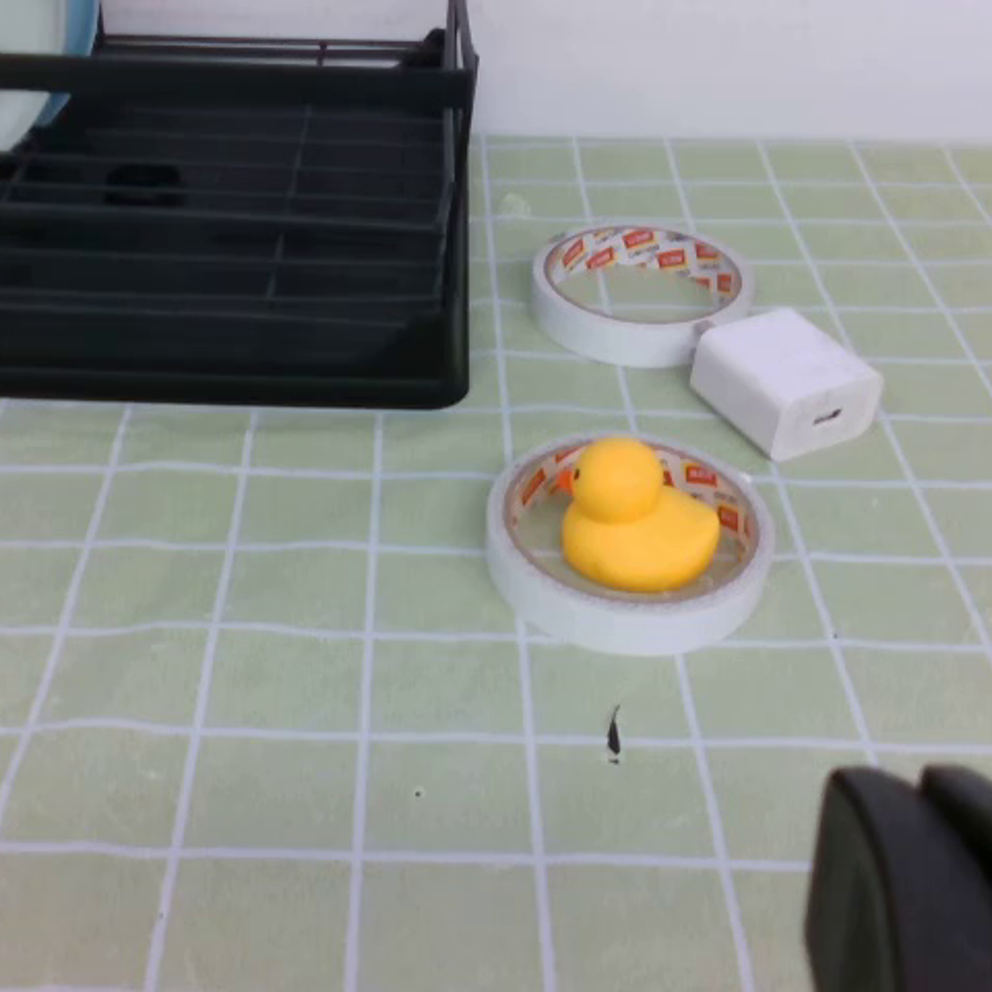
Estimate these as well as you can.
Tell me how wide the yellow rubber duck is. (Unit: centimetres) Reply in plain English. Probably around 5.1 centimetres.
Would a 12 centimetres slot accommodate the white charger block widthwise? Yes
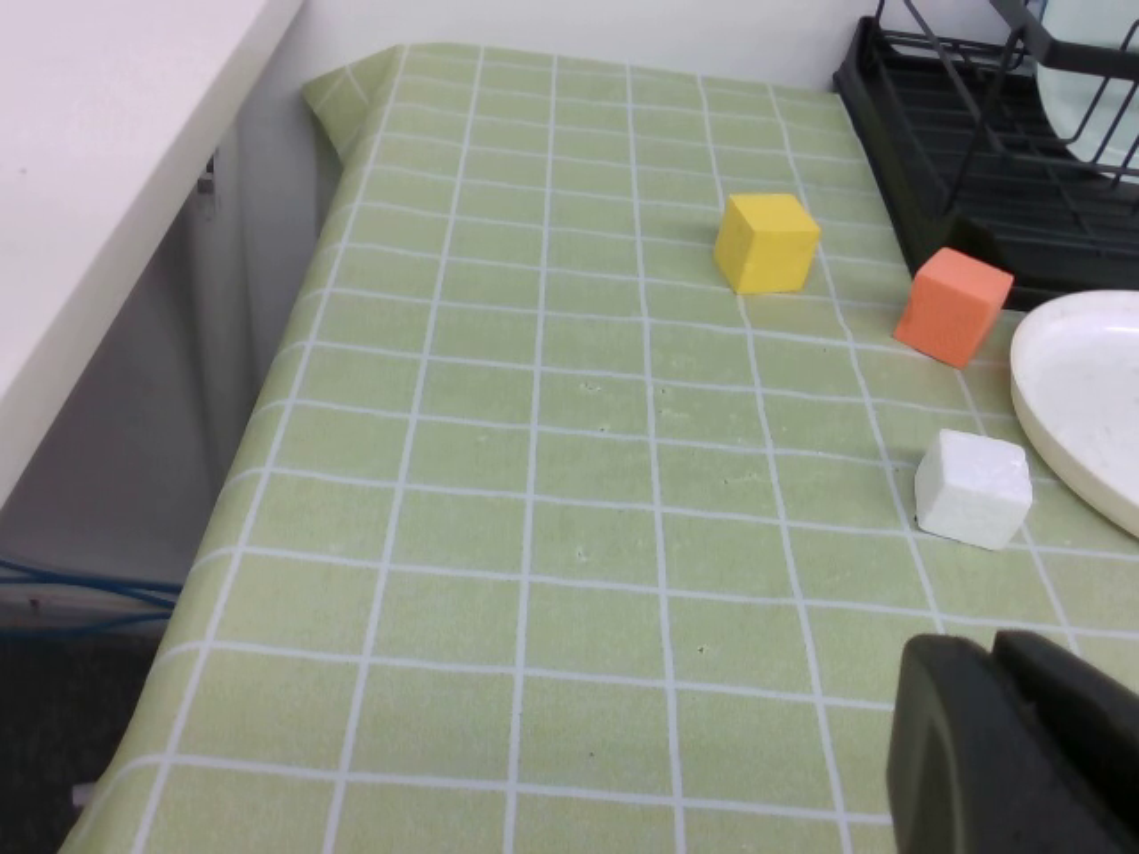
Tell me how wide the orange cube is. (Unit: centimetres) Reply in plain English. Probably around 4.0 centimetres.
